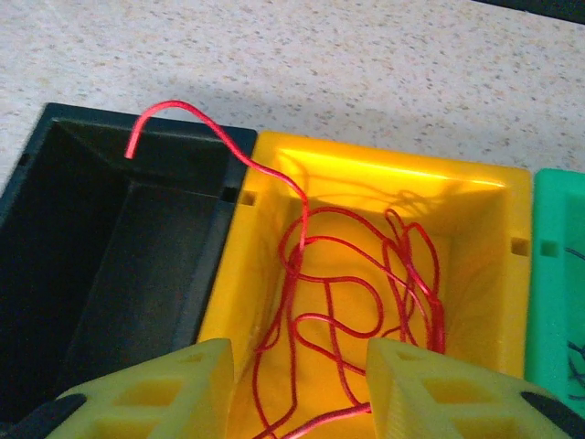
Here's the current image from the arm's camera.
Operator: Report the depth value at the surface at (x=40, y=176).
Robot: 18.1 centimeters
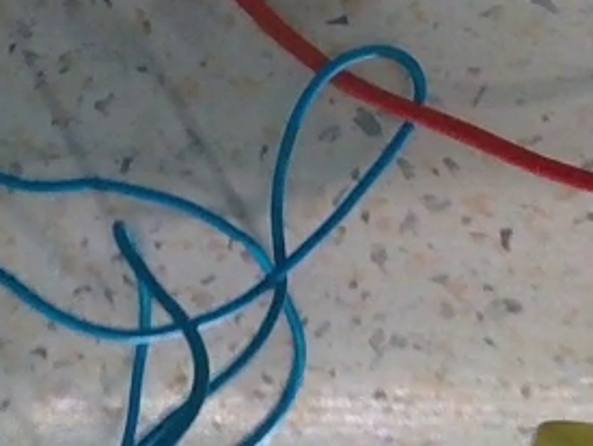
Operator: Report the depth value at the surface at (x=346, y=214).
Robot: 12.7 centimeters
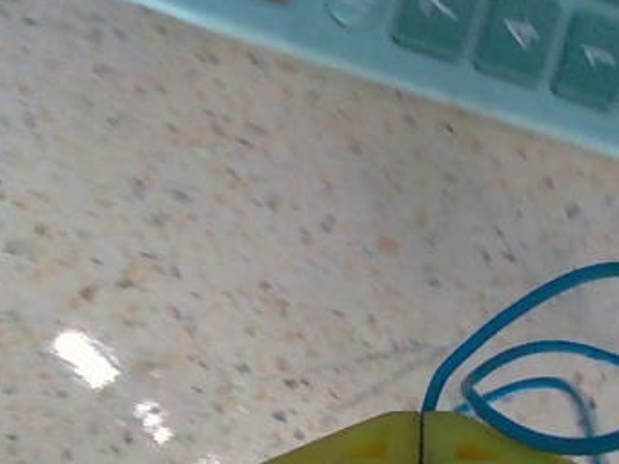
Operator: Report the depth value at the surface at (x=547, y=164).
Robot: 15.5 centimeters
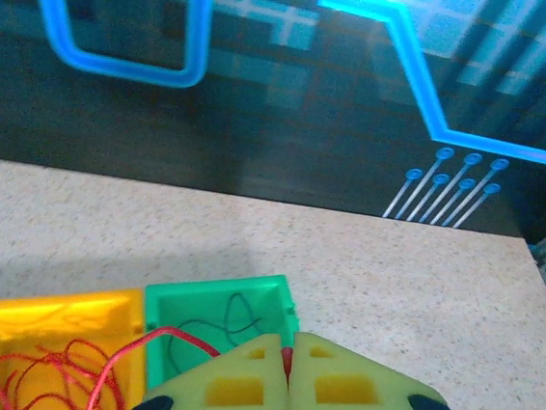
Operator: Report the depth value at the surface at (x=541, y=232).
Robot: 54.3 centimeters
